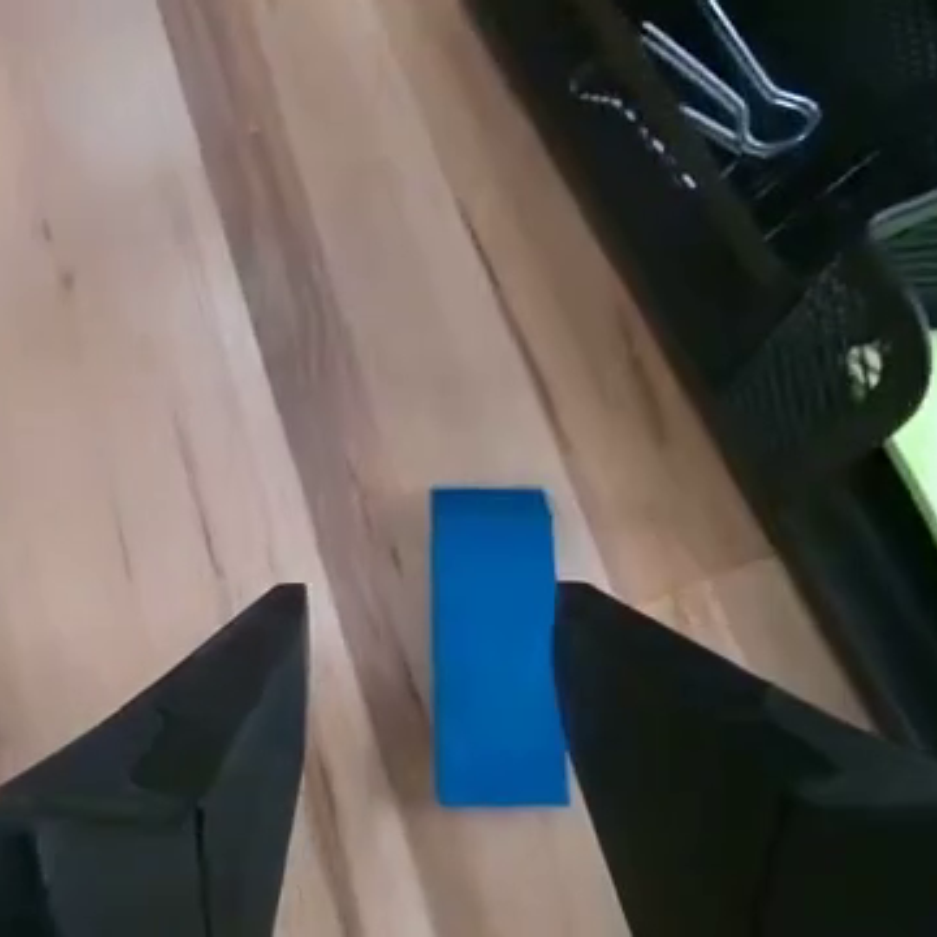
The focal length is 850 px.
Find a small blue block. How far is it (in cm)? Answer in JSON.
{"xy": [498, 646], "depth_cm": 12.5}
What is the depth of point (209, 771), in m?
0.061
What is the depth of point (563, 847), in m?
0.126
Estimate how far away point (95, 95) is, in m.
0.173
